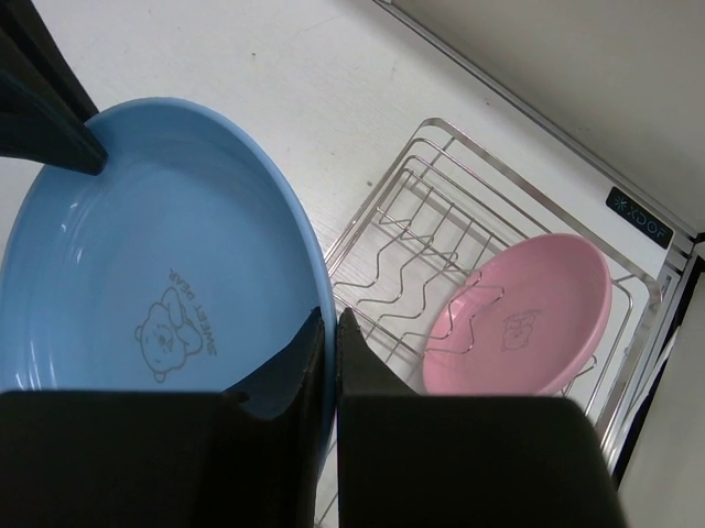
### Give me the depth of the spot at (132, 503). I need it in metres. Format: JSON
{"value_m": 0.028}

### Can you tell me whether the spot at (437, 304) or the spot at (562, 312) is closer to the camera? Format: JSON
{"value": "spot at (562, 312)"}

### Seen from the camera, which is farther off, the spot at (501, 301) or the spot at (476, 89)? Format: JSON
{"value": "spot at (476, 89)"}

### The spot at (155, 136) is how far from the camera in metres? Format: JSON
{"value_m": 0.182}

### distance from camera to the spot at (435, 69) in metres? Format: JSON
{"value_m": 0.555}

